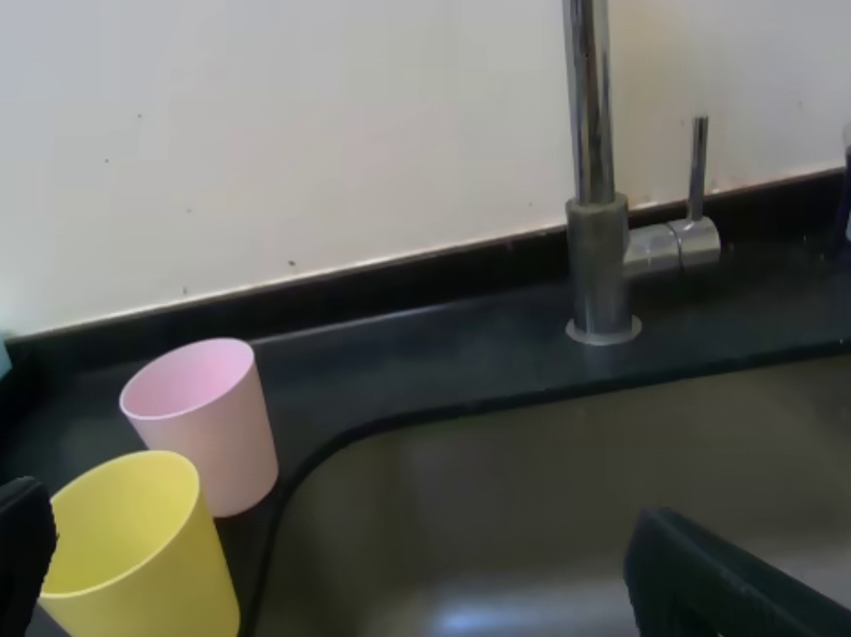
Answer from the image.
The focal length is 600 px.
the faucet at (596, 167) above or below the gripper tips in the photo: Above.
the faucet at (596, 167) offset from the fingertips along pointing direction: 28 cm.
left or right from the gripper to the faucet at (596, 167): Right.
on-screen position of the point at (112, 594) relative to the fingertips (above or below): Below.
